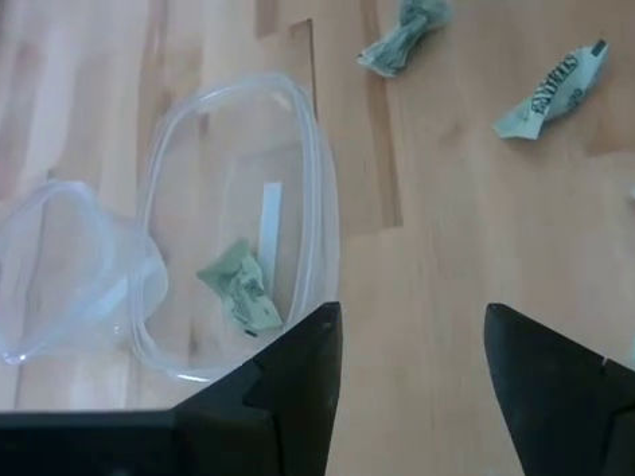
(1) With respect to the pale green Stevia packet at pixel (569, 81), does a rightward slide of the gripper in the camera image move it toward it or away from it?
Solution: Toward it
(2) Suppose the image is cut down the middle and the two halves trade places. Would the pale green Stevia packet at pixel (569, 81) then sit in the left-hand half?
Solution: Yes
